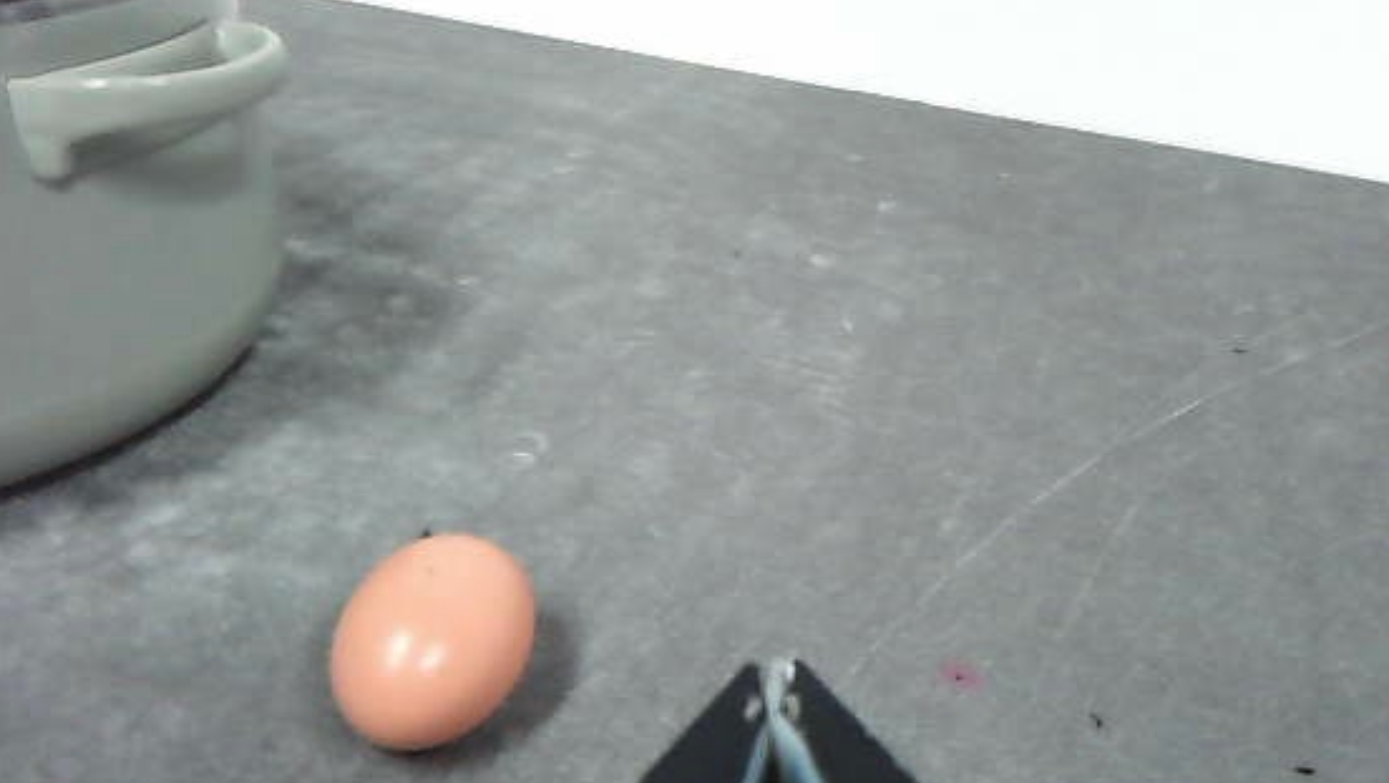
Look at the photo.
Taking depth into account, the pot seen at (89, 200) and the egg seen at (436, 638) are 147 millimetres apart.
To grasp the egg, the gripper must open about 42 millimetres.
